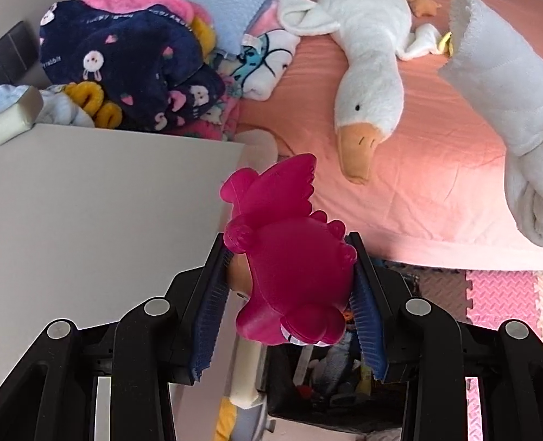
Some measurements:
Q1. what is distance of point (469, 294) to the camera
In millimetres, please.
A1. 901 mm.

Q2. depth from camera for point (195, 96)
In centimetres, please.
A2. 48.9 cm.

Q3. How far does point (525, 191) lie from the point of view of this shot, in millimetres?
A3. 126 mm.

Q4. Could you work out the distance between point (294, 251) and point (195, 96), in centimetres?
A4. 46.0 cm.

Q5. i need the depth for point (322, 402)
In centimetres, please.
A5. 75.7 cm.

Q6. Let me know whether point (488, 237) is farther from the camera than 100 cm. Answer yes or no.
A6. No.

